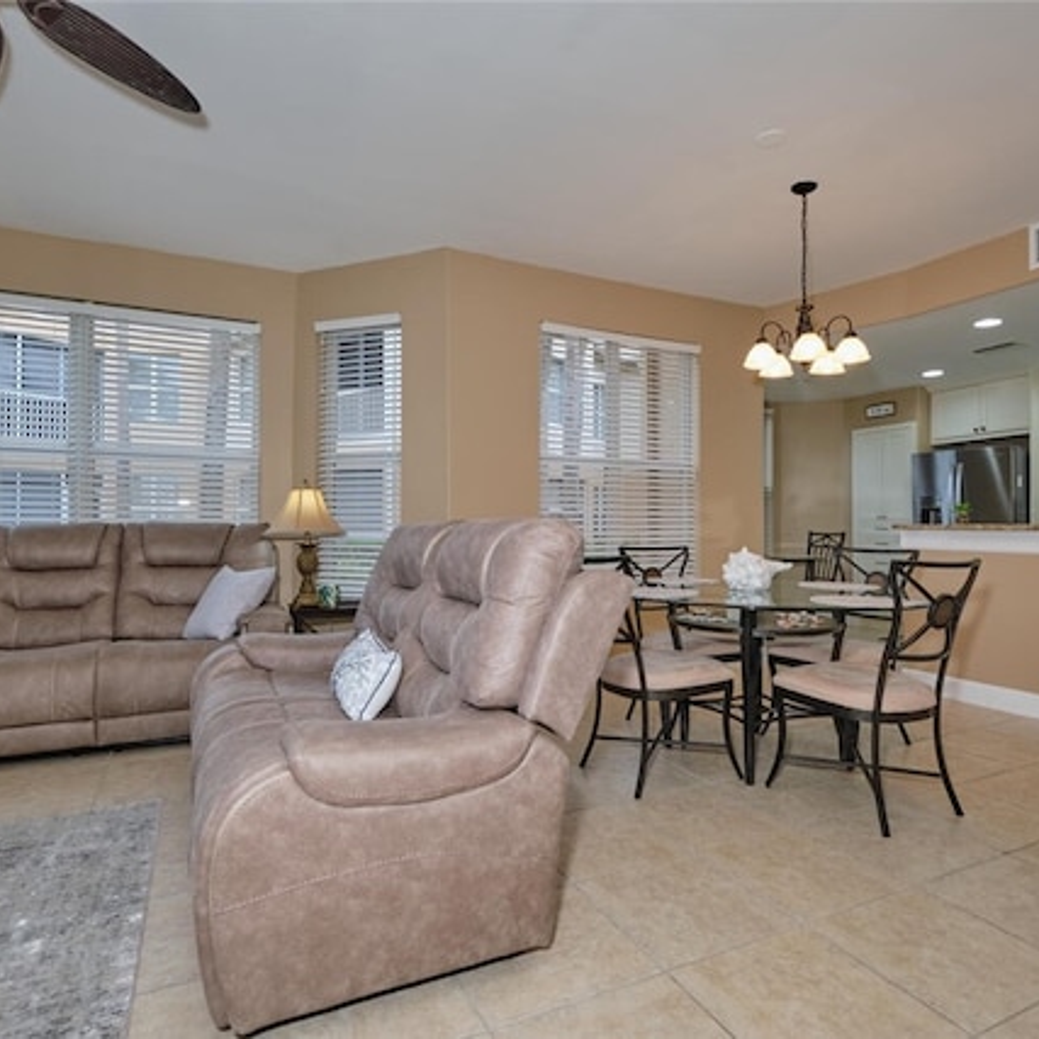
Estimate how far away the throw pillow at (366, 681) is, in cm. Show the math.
Endpoints: (396, 649), (343, 713)
Real size ≈ 25.4 cm
Size in pixels = √((396 − 343)² + (713 − 649)²) = 83 px
Focal length ≈ 680 px
Distance = focal length × real size ÷ size in pixels = 680 × 25.4 ÷ 83 = 208.1 cm
